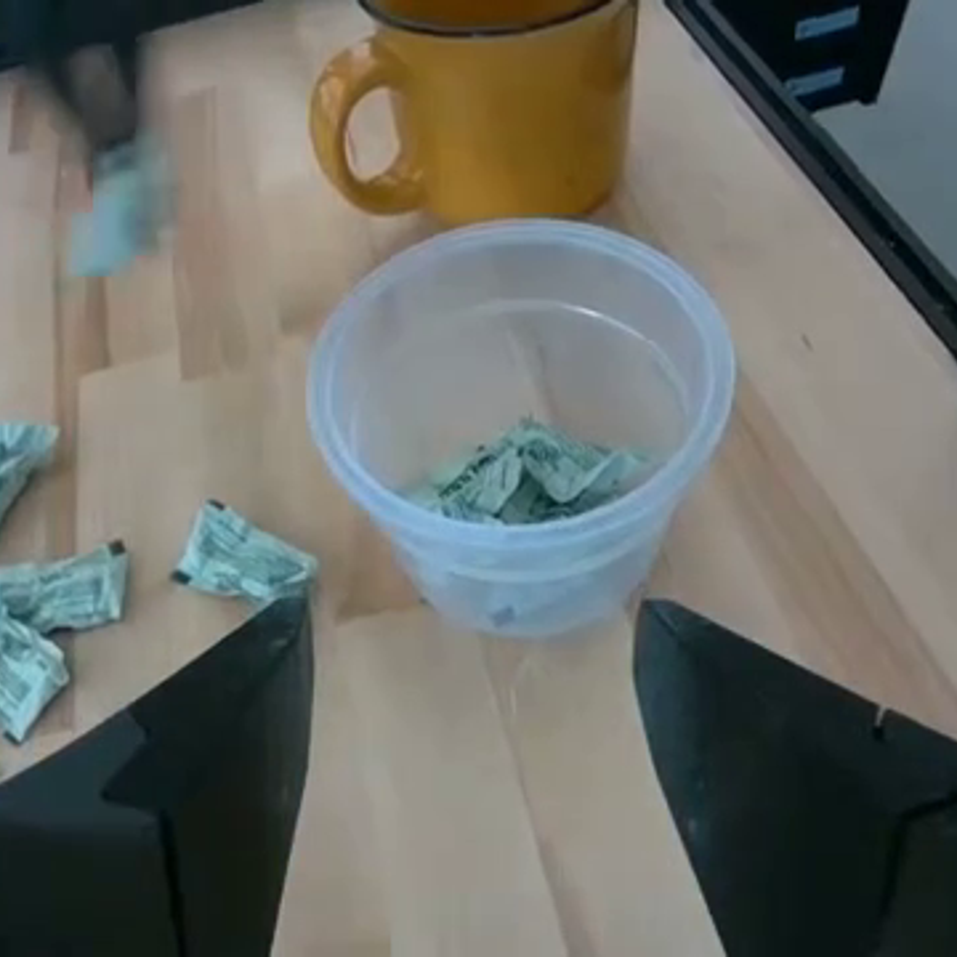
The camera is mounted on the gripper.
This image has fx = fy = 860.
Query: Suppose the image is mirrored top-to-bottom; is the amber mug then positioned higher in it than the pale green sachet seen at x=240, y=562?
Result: No.
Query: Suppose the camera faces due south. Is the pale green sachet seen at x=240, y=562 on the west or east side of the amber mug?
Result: East.
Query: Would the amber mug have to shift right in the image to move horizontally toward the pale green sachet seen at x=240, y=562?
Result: No.
